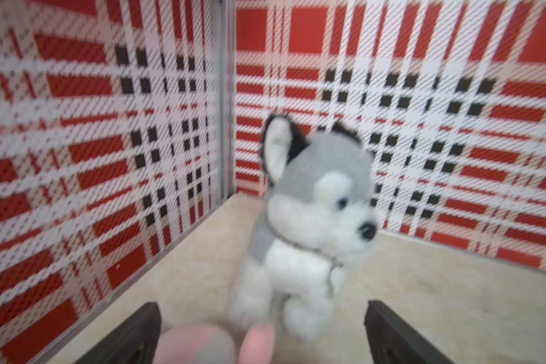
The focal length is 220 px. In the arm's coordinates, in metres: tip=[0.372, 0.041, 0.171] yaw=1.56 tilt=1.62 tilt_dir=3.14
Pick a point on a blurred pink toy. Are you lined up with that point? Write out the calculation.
Blurred pink toy: at (197, 350)
Going straight down, the gripper lands: below the image
Offset right in the image ≈ -0.043 m
Offset up in the image ≈ 0.037 m
Image right, in the arm's axes = (cos(yaw), sin(yaw)) = (cos(1.56), sin(1.56)) = (0.011, 1.000)
Image up, in the arm's axes = (-sin(yaw), cos(yaw)) = (-1.000, 0.011)
Move = offset right × image right + offset up × image up = -0.043 × (0.011, 1.000) + 0.037 × (-1.000, 0.011) = (-0.037, -0.043) m
Goal = tip + move = (0.372, 0.041) + (-0.037, -0.043) = (0.335, -0.002) m
Distance to move = √((-0.037)² + (-0.043)²) = 0.057 m
Lined up (within 0.02 m)? 0.057 ≥ 0.02, so no
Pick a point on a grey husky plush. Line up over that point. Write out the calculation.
Grey husky plush: at (310, 216)
Going straight down, the gripper lands: below the image
Offset right in the image ≈ 0.040 m
Offset up in the image ≈ 0.087 m
Image right, in the arm's axes = (cos(yaw), sin(yaw)) = (cos(1.56), sin(1.56)) = (0.011, 1.000)
Image up, in the arm's axes = (-sin(yaw), cos(yaw)) = (-1.000, 0.011)
Move = offset right × image right + offset up × image up = 0.040 × (0.011, 1.000) + 0.087 × (-1.000, 0.011) = (-0.087, 0.041) m
Goal = tip + move = (0.372, 0.041) + (-0.087, 0.041) = (0.285, 0.082) m
Distance to move = √((-0.087)² + 0.041²) = 0.096 m
Lined up before moving (within 0.02 m)? 0.096 ≥ 0.02, so no
